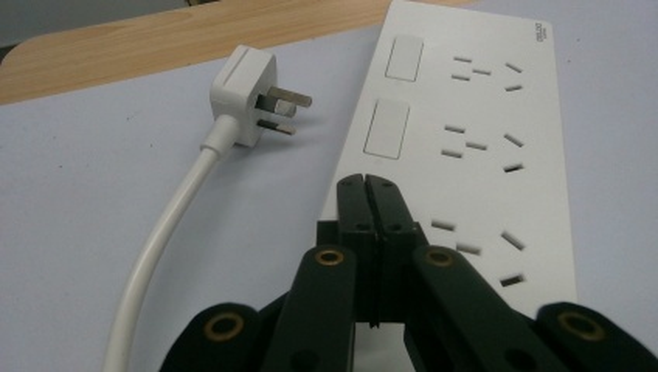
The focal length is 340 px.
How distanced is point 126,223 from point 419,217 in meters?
0.122

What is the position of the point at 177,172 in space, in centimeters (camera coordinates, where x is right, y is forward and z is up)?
(-7.1, 15.8, 0.6)

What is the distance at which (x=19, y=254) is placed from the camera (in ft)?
0.452

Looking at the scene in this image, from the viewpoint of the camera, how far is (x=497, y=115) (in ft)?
0.465

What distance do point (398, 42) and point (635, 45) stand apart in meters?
0.154

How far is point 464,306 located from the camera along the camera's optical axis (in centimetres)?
5.8

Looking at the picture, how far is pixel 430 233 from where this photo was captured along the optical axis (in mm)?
115

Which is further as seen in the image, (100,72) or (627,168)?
(100,72)

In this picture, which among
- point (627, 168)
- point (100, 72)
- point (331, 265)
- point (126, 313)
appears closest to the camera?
point (331, 265)

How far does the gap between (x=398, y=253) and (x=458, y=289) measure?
0.056 feet

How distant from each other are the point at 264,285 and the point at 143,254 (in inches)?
1.75

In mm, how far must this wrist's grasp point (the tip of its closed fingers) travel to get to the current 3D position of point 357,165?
22

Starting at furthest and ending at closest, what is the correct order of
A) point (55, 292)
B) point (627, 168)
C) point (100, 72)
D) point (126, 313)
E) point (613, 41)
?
point (100, 72) → point (613, 41) → point (627, 168) → point (55, 292) → point (126, 313)

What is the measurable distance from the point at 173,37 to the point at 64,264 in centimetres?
17.6

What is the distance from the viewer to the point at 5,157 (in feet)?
0.532

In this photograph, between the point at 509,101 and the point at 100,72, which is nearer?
the point at 509,101

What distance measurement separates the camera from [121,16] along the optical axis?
109.1cm

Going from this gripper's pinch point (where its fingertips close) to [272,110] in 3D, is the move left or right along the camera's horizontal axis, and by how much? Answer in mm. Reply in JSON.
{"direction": "left", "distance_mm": 34}

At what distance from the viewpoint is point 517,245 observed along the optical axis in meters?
0.113

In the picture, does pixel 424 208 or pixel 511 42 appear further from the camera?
pixel 511 42

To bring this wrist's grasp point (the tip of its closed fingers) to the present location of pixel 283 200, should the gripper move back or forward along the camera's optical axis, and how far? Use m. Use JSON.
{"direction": "forward", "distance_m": 0.036}

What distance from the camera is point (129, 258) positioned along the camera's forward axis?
0.137 metres

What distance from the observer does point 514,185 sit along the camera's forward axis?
124 millimetres

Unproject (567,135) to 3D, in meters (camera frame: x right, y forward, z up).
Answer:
(0.119, 0.168, 0.025)

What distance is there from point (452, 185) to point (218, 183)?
0.101 metres

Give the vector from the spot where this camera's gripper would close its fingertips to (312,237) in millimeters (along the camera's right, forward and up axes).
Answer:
(-16, 27, -14)

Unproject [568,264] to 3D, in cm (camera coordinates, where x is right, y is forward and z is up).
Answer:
(7.9, 11.0, -2.6)
